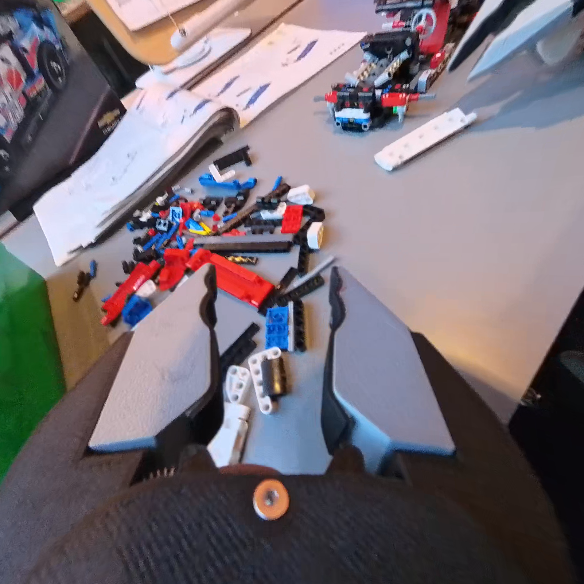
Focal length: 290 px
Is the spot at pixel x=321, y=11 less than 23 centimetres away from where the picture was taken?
no
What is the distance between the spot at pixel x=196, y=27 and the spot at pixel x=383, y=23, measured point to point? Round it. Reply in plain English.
Taking depth into account, the spot at pixel x=196, y=27 and the spot at pixel x=383, y=23 are 27 centimetres apart.
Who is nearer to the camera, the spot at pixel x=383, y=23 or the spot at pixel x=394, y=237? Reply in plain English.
Looking at the spot at pixel x=383, y=23 and the spot at pixel x=394, y=237, what sits nearer the lens is the spot at pixel x=394, y=237.
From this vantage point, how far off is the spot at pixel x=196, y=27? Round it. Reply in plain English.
The z-distance from the camera to the spot at pixel x=196, y=27 is 44 centimetres.
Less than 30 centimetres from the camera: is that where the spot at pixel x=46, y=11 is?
no
